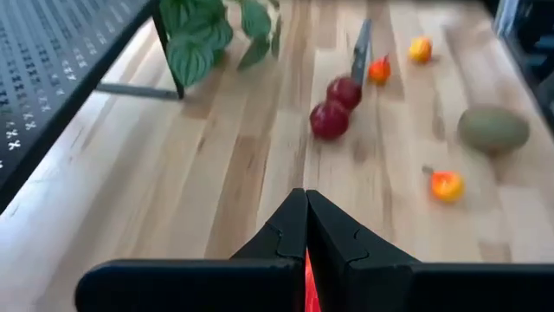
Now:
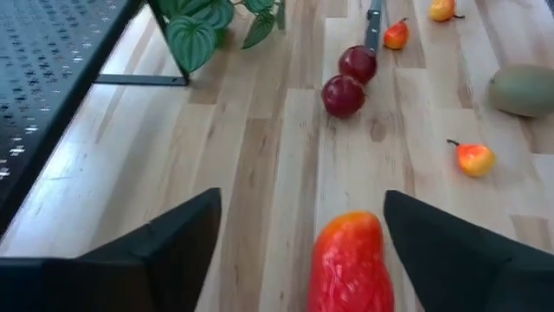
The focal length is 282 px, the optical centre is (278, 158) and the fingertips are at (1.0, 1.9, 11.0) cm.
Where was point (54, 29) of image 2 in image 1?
[60, 34]
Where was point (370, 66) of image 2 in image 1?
[356, 96]
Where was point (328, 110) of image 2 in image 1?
[315, 133]
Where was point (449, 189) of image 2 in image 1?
[424, 212]
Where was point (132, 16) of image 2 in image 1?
[137, 28]
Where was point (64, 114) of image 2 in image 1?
[64, 115]
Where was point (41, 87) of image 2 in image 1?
[43, 86]
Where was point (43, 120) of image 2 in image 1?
[43, 119]
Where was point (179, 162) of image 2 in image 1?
[167, 172]
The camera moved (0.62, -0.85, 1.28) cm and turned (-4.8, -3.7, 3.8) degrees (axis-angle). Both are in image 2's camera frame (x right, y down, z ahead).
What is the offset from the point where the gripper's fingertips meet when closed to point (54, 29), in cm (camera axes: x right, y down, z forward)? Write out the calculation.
Same point in image 1: (60, 34)
Lens distortion: small
Without the rotation = (60, 34) rotated by (4.8, 3.7, -3.8) degrees = (72, 26)
Shift in x = 72 − 54 = 18 px
Pixels from centre = 72 − 278 = -206 px
Depth = (focal length × move right − pixels from centre × move ahead) ÷ shift = (282 × 0.62 − (-206) × 1.28) ÷ 18 = (174.84 − (-263.68)) ÷ 18 = 438.52 ÷ 18 = 24.4 cm
Right of the camera ≈ -19.8 cm
Down from the camera ≈ -11.4 cm
From the fingertips = (right, down, depth) − fingertips = (-19.8, -11.4, 24.4) − (1.0, 1.9, 11.0) = (-20.8, -13.3, 13.4) cm
Between the fingers? no
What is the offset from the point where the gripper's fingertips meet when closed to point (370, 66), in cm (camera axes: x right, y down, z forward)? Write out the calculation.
Same point in image 1: (356, 96)
Lens distortion: small
Without the rotation = (356, 96) rotated by (4.8, 3.7, -3.8) degrees = (373, 63)
Shift in x = 373 − 370 = 3 px, too small to triangulate
Depth by eye ≈ 32.5 cm
Right of the camera = (x − centre x) × depth ÷ focal length = (370 − 278) × 32.5 ÷ 282 = 10.6 cm
Down from the camera = (y − centre y) × depth ÷ focal length = (66 − 158) × 32.5 ÷ 282 = -10.6 cm
From the fingertips = (right, down, depth) − fingertips = (10.6, -10.6, 32.5) − (1.0, 1.9, 11.0) = (9.6, -12.5, 21.5) cm
Between the fingers? no
